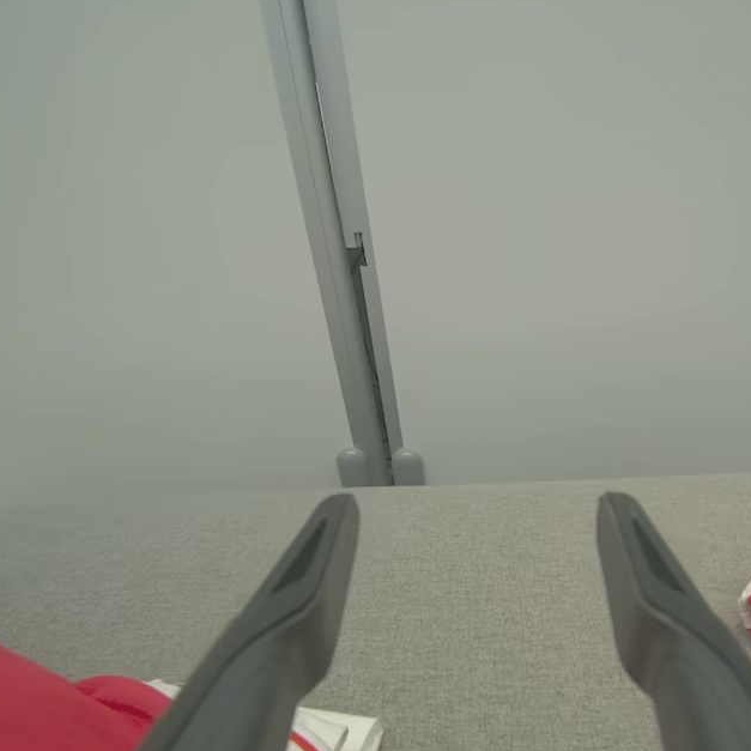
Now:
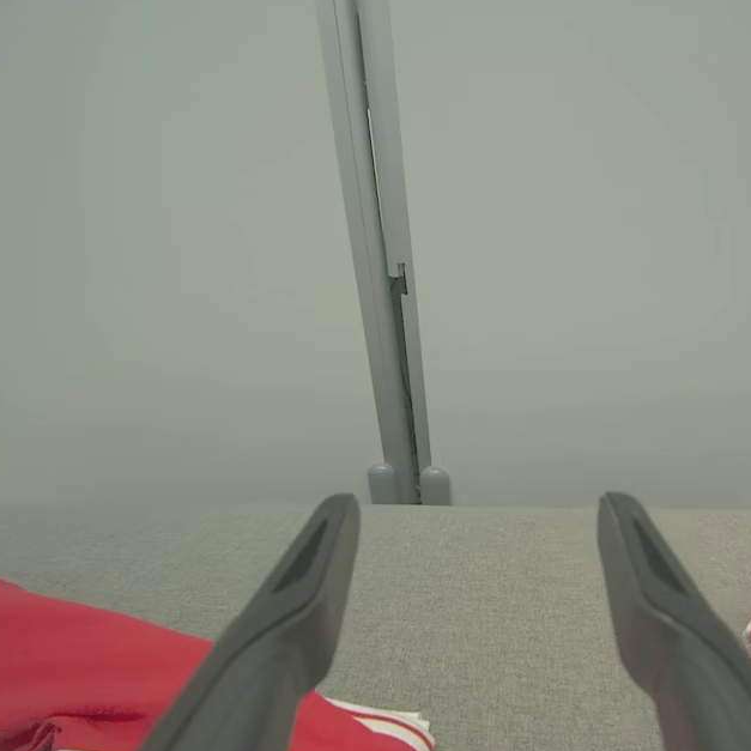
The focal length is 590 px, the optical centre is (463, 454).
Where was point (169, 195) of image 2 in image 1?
[106, 171]
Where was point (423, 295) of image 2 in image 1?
[384, 271]
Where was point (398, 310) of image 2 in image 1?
[358, 285]
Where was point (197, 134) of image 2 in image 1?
[132, 103]
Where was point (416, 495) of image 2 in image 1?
[388, 479]
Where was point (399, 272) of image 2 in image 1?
[357, 242]
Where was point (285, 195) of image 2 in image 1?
[231, 166]
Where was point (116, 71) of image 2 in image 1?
[41, 38]
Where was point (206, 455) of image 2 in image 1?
[165, 449]
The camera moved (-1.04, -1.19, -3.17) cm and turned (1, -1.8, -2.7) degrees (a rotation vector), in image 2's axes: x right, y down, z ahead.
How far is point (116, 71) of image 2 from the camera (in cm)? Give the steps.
Same point in image 1: (41, 38)
Lens distortion: too large to triangulate
Depth ≈ 63.4 cm
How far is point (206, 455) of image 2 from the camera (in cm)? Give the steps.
Same point in image 1: (165, 449)
Lens distortion: small
With the camera's turn undone = (165, 449) rotated by (-1, 1.8, 2.7) degrees = (188, 446)
Parallax in x = 188 − 206 = -18 px
Pixels from centre = 188 − 463 = -275 px
Depth = (focal length × move right − pixels from centre × move ahead) ÷ parallax = (590 × (-1.04) − (-275) × (-3.17)) ÷ (-18) = (-613.6 − 871.75) ÷ (-18) = -1485.35 ÷ (-18) = 82.5 cm
